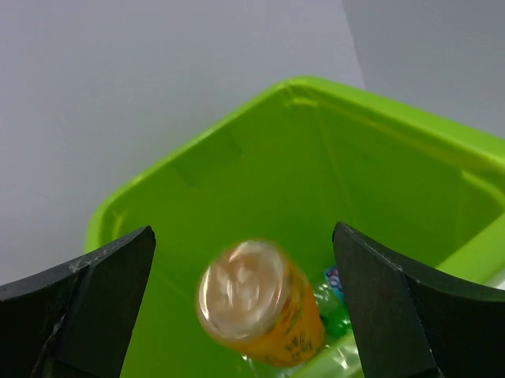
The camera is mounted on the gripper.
Input: Depth reading at the bin at x=318, y=153, in mm? A rough figure will do. Leave out the unit.
Output: 384
Input: Which side of the fingers is the bin at x=318, y=153 on, and how far over, in mm? A rough figure will do. Leave out the unit. Positive means right.
Output: 85
